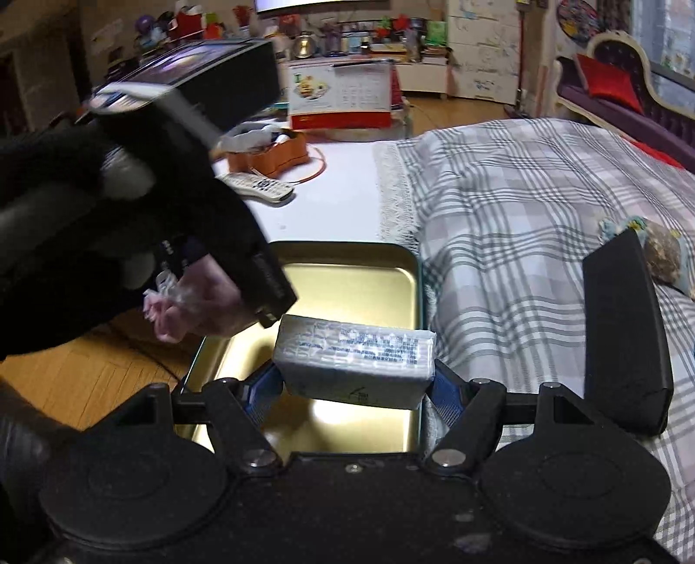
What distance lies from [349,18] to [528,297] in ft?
10.355

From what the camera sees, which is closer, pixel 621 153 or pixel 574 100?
pixel 621 153

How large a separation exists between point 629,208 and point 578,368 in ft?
0.902

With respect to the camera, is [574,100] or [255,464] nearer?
[255,464]

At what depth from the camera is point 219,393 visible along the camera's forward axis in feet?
0.278

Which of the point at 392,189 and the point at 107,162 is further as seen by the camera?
the point at 392,189

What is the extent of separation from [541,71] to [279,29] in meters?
2.201

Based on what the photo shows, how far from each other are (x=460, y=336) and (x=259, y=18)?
10.526ft

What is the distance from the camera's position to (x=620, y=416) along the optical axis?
13.6cm

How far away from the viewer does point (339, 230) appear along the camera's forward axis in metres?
0.464

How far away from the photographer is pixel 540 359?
0.193 meters

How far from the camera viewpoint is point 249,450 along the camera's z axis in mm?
58

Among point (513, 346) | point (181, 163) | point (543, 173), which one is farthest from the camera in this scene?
point (543, 173)

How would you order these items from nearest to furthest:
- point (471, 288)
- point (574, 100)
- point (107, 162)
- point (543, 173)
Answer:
point (107, 162), point (471, 288), point (543, 173), point (574, 100)

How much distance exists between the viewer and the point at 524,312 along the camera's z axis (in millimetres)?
224

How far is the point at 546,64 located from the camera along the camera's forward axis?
1632 millimetres

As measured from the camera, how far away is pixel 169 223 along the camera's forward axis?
0.128 m

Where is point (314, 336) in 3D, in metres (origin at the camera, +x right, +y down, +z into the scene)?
(-0.018, 0.020, 0.130)

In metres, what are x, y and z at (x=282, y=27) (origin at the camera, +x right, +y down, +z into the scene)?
(-0.663, -2.308, 2.138)

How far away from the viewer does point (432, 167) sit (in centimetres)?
47.7

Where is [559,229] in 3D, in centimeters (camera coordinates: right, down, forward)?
(20.5, -5.8, 28.0)

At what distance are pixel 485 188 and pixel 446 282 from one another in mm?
164

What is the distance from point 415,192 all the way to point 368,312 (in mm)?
230
